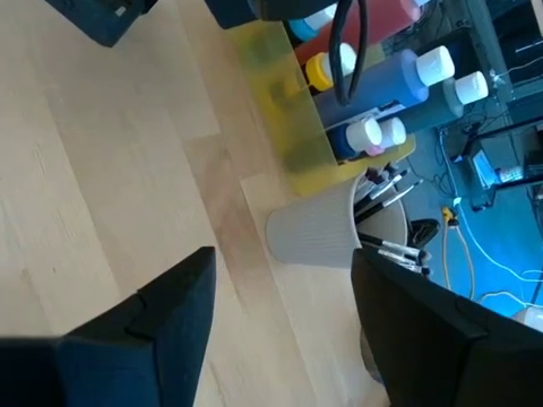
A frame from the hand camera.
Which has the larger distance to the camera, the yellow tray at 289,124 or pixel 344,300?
Pixel 344,300
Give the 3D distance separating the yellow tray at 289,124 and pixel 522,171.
Approx. 145.1 in
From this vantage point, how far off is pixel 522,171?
Approx. 130.8 in
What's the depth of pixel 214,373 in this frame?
Approx. 11.5 in
